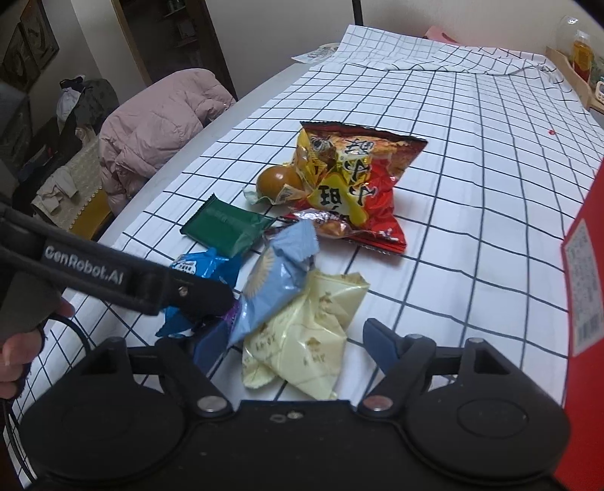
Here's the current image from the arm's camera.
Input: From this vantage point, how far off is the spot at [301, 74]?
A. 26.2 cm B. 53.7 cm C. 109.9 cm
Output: B
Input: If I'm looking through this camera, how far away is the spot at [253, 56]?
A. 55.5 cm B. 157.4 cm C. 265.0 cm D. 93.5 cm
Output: D
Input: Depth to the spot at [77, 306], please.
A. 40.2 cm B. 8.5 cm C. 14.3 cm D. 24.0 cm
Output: D
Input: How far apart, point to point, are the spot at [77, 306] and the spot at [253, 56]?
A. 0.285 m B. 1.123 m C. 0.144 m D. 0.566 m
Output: B
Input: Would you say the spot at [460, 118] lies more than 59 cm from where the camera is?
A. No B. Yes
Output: A
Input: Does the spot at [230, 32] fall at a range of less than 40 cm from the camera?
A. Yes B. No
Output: B
